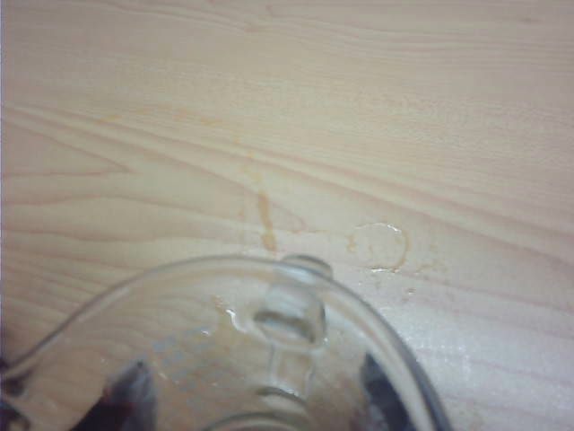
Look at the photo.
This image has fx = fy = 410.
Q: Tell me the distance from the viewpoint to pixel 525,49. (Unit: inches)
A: Estimated at 8.6 inches.
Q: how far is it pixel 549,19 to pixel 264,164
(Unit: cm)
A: Roughly 19.7 centimetres.
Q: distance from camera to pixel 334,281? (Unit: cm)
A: About 13.7 centimetres from the camera.
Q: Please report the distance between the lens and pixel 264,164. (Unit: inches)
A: 7.0 inches, roughly.
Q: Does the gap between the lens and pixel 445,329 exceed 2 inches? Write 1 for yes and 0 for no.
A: 1
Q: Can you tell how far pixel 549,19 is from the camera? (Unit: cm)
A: Roughly 23.8 centimetres.
